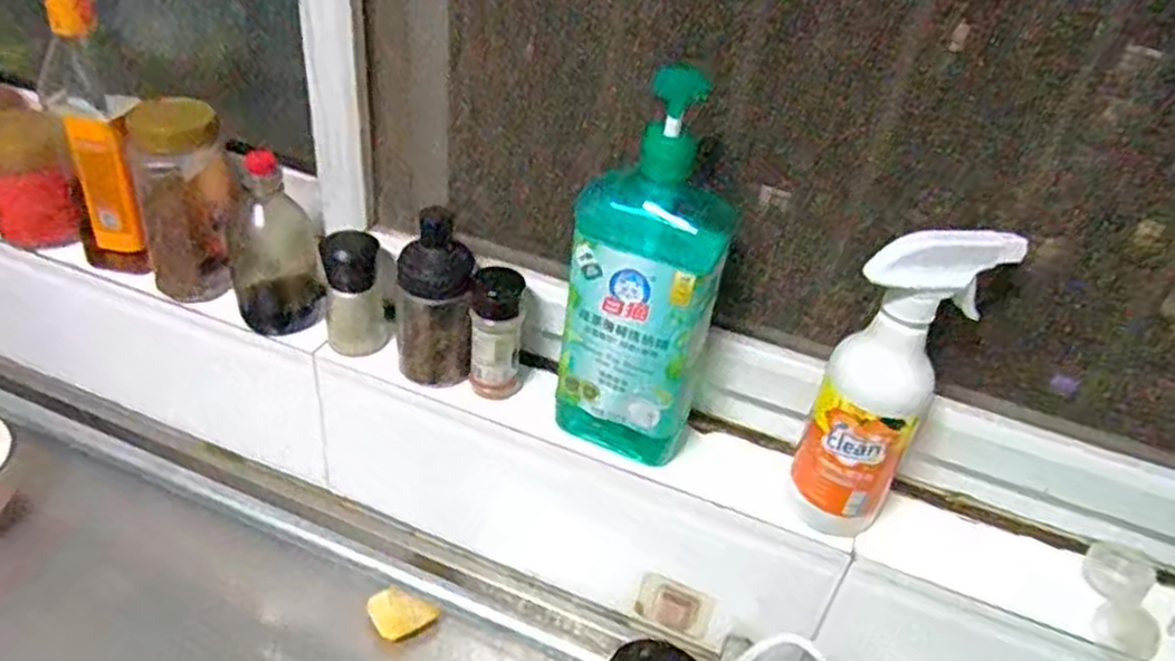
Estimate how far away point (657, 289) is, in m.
0.515
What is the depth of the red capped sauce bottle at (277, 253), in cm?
64.8
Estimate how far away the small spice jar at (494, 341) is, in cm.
62.5
